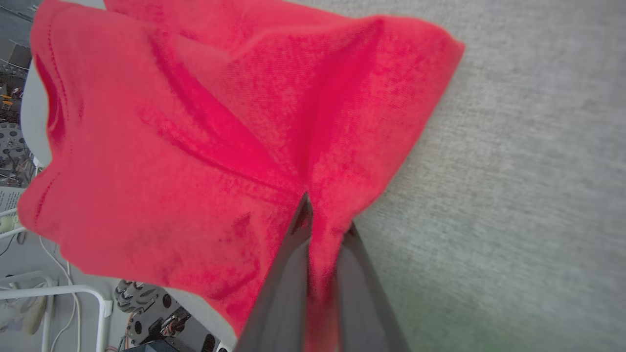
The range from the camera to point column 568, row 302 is 72 millimetres.
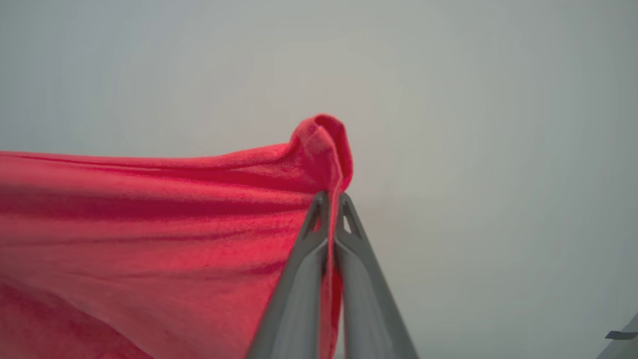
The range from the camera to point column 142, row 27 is 375 millimetres.
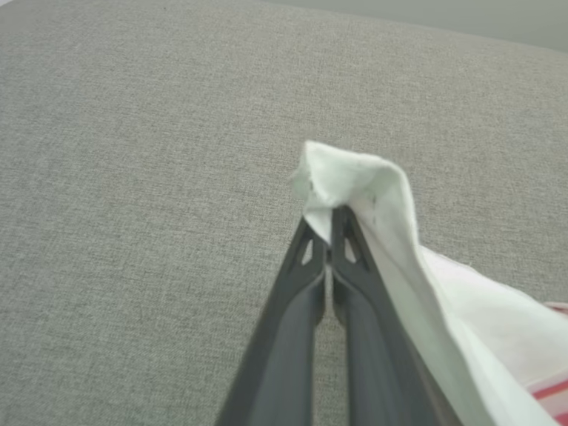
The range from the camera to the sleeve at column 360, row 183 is 87 millimetres.
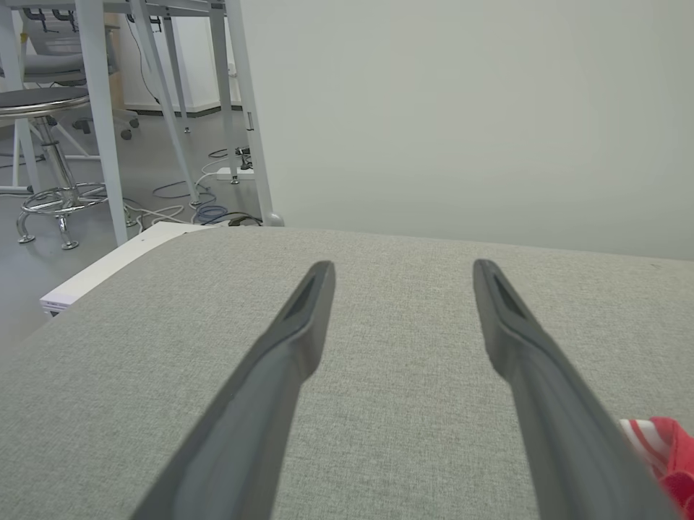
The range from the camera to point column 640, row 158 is 505 millimetres.
